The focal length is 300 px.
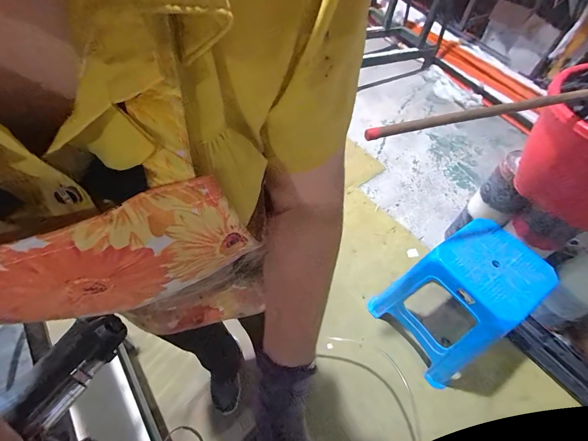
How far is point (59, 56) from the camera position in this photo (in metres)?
0.14

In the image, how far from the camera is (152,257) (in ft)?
0.59

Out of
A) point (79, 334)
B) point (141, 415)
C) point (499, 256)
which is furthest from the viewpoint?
point (499, 256)

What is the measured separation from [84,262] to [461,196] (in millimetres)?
1782

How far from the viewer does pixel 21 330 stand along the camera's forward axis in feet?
1.57

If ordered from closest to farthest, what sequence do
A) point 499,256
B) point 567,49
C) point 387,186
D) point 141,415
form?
point 141,415, point 499,256, point 387,186, point 567,49

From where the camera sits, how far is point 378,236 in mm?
1486

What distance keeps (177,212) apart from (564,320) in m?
1.52

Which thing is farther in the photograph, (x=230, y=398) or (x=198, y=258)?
(x=230, y=398)

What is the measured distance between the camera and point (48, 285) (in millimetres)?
165

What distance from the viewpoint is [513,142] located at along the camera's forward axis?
1884 mm

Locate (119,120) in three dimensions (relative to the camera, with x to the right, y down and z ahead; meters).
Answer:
(-0.079, -0.045, 0.137)

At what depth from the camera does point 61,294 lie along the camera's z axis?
0.574 ft

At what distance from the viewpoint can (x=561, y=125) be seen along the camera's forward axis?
80.0cm

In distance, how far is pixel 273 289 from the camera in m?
0.33

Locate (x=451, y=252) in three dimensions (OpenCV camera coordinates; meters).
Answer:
(0.460, 0.094, 0.890)

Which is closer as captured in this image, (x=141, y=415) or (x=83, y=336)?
(x=83, y=336)

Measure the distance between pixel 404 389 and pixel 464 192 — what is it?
42.57 inches

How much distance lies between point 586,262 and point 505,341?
0.41 meters

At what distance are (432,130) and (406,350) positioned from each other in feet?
4.71

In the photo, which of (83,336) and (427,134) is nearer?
(83,336)

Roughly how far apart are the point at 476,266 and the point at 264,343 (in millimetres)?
779

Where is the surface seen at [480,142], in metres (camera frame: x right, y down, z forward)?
(1.181, -0.496, 1.932)
